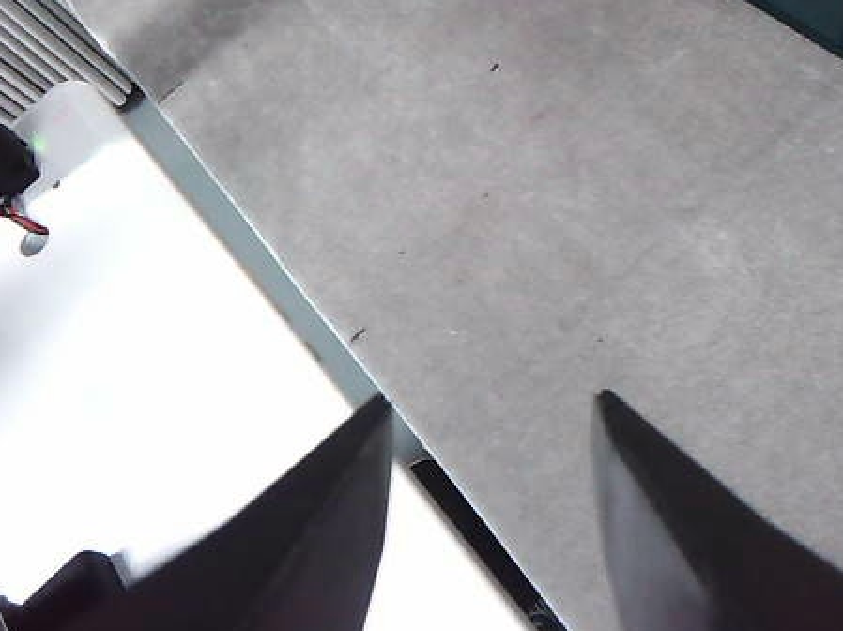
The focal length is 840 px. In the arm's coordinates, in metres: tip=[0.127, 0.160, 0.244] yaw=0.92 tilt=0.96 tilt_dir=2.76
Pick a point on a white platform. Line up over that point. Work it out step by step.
White platform: at (81, 393)
Spot straight below the gripper: (703, 607)
Error right in the picture ~ -0.297 m
Error up in the picture ~ 0.106 m
Picture right, in the arm's axes = (cos(yaw), sin(yaw)) = (cos(0.92), sin(0.92)) = (0.606, 0.796)
Picture up, in the arm's axes = (-sin(yaw), cos(yaw)) = (-0.796, 0.606)
Move = error right * picture right + error up * picture up = -0.297 * (0.606, 0.796) + 0.106 * (-0.796, 0.606) = (-0.264, -0.172) m
Goal = tip + move = (0.127, 0.160) + (-0.264, -0.172) = (-0.137, -0.012) m
Length of the move = sqrt((-0.264)**2 + (-0.172)**2) = 0.315 m
Lined up already (within 0.02 m)? 0.315 >= 0.02, so no
